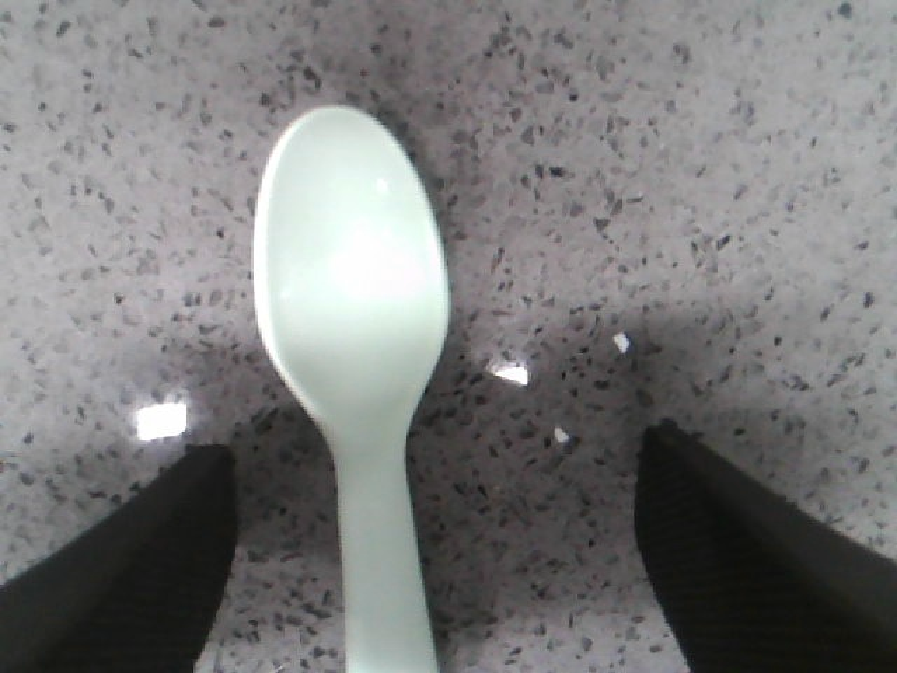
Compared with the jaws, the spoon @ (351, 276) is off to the left.
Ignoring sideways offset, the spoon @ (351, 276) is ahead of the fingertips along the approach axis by 0.7 centimetres.
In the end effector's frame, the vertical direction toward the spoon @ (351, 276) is up.
